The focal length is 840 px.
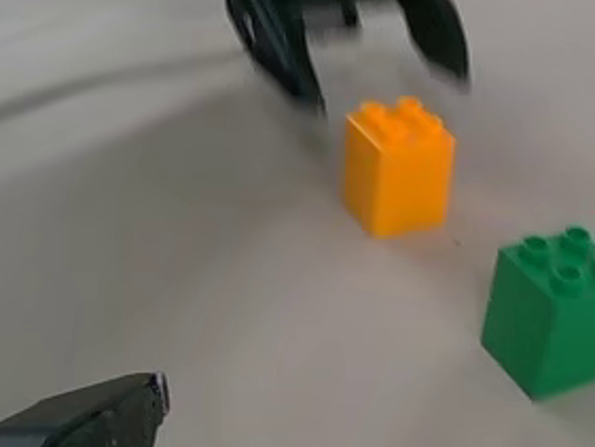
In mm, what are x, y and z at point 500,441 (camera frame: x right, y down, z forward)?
(57, 61, 224)

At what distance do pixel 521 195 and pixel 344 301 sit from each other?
105 millimetres

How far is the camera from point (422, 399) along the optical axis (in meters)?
0.240

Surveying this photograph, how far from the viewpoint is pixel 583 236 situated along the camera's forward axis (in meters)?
0.245

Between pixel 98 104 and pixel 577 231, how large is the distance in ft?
0.800

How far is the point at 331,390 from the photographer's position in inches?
9.55

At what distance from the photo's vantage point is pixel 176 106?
406 millimetres

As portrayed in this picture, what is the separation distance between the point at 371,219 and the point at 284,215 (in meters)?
0.036

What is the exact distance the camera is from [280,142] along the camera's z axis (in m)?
0.376

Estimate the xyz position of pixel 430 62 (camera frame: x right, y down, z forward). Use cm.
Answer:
(6.1, -7.3, 38.7)

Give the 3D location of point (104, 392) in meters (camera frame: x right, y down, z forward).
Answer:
(-0.020, 0.018, 0.089)

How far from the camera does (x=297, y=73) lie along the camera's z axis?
1.133 feet

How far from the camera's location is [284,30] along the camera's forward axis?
0.343 metres

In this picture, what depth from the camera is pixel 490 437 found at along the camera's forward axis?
0.226m

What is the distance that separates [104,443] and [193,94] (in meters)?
0.346

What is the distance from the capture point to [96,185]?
1.131 ft
